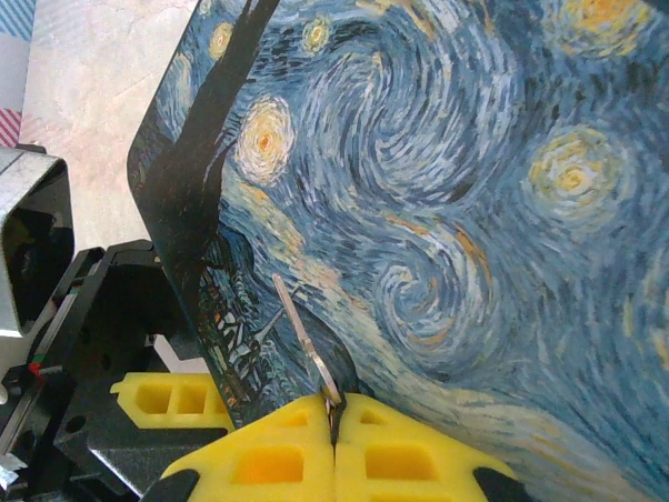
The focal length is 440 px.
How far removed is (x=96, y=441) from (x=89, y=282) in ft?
0.242

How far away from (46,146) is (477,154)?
50.3 centimetres

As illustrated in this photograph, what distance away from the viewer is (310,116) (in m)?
0.106

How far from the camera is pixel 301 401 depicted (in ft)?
0.281

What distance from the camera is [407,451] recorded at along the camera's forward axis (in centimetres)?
7.1

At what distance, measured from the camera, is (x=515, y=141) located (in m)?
0.075

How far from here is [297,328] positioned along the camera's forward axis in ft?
0.349

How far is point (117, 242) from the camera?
33.4 cm

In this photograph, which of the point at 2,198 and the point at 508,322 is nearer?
the point at 508,322

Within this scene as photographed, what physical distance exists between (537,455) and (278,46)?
0.357 ft

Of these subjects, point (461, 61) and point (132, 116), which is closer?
point (461, 61)

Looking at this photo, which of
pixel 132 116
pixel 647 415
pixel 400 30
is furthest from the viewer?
pixel 132 116

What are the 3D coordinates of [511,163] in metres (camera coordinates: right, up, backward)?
(0.030, 0.015, -0.076)

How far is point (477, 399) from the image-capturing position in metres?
0.078

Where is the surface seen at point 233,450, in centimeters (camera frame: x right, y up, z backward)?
(-1.6, -3.2, -6.9)

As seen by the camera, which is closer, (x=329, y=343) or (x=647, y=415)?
(x=647, y=415)

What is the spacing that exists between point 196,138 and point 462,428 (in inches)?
4.43

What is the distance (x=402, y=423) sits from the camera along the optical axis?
77 mm

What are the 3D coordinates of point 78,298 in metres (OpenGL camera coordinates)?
(-0.098, -0.018, -0.164)

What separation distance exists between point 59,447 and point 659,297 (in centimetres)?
14.5

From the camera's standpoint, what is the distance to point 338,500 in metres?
0.058

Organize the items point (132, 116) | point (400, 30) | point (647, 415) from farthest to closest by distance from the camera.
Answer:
point (132, 116) > point (400, 30) > point (647, 415)
